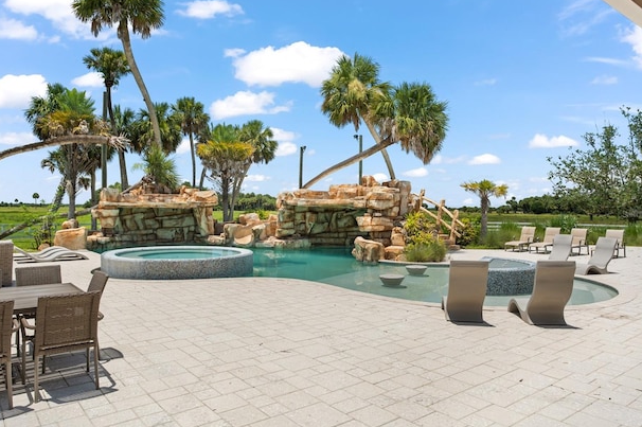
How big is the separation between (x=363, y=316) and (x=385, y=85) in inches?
904

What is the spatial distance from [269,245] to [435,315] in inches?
595

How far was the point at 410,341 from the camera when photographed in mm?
5608

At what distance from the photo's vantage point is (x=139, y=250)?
44.2 ft

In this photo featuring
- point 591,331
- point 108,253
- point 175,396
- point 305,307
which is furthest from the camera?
point 108,253

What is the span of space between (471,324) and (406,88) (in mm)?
20340

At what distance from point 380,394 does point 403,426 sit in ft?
1.94

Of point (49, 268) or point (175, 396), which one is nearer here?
point (175, 396)

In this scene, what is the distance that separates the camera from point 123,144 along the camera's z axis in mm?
13463

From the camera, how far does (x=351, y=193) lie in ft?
67.8

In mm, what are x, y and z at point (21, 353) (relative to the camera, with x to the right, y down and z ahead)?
(-2912, 1360, 4518)

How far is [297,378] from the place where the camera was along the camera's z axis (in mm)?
4350

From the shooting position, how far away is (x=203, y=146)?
29848 millimetres

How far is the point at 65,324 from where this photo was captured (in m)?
3.96

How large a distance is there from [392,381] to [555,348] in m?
2.35

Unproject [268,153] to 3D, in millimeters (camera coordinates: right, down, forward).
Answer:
(-4182, -4816, 37036)

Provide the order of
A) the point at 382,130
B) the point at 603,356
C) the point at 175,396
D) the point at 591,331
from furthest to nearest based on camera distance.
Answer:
1. the point at 382,130
2. the point at 591,331
3. the point at 603,356
4. the point at 175,396

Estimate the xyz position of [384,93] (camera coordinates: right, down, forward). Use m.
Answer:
(3.67, -6.97, 27.04)

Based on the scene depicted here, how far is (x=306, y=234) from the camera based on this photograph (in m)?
22.5

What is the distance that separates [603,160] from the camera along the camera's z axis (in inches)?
1058

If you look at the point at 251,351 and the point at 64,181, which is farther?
the point at 64,181

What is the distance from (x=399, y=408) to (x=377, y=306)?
3.82 m
